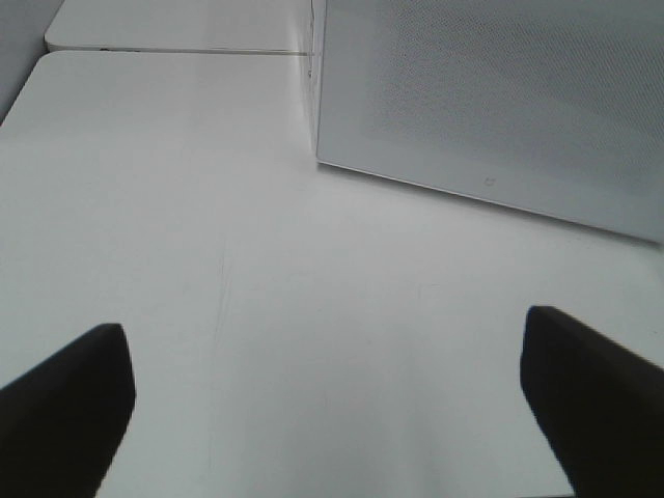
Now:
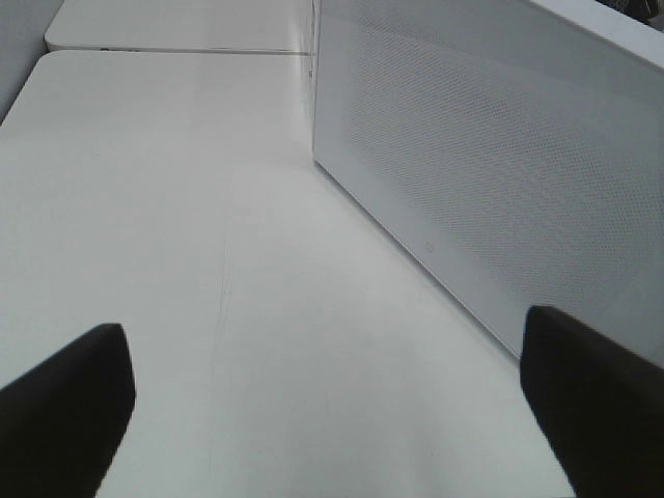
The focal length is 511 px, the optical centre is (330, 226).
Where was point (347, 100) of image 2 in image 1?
[346, 100]
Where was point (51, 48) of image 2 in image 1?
[51, 48]
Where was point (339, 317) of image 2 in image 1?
[338, 318]
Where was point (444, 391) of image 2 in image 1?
[443, 392]
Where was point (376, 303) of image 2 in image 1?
[375, 304]
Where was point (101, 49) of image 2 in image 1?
[100, 49]
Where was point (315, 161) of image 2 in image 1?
[319, 162]
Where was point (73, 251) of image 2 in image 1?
[72, 252]
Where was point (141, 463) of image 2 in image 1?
[140, 464]
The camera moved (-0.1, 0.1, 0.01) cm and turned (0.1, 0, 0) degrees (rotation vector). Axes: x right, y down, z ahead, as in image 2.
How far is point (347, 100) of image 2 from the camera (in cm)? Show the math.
In image 1: (346, 100)
Lens distortion: small
Without the rotation = (346, 100) rotated by (-0.1, 0, 0) degrees = (346, 101)
Parallax in x = 346 - 347 = -1 px, too small to triangulate
Depth: about 44.2 cm
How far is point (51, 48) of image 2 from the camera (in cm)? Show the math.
In image 1: (51, 48)
Lens distortion: small
Without the rotation = (51, 48) rotated by (-0.1, 0, 0) degrees = (51, 49)
Parallax in y = 49 - 48 = 1 px, too small to triangulate
Depth: about 68.9 cm
